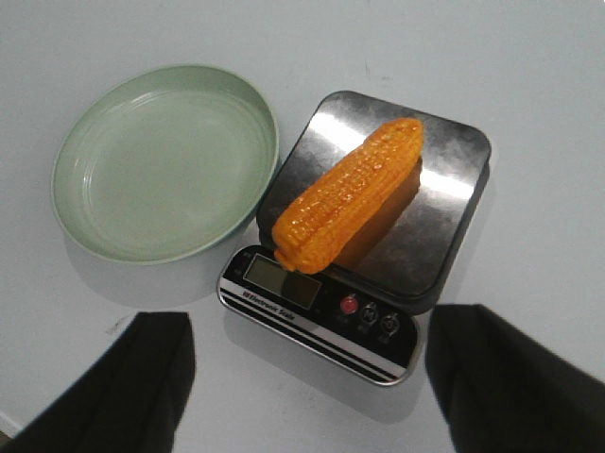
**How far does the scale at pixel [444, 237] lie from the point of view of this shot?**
approximately 31.1 cm

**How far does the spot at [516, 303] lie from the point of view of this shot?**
approximately 32.4 cm

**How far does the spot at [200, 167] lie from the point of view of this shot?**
approximately 40.4 cm

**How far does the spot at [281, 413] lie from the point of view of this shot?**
approximately 31.8 cm

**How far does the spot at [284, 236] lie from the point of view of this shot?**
approximately 28.6 cm

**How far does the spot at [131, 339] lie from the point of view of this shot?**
approximately 9.9 cm

